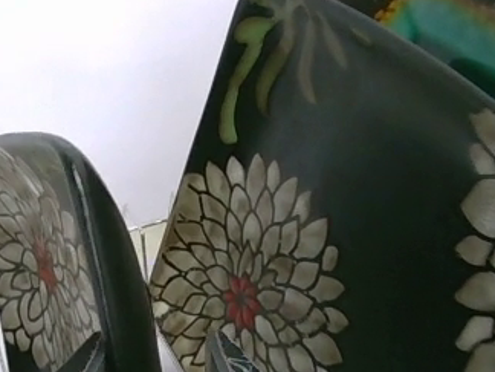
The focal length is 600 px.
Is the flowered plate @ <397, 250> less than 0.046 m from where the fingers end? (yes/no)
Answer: No.
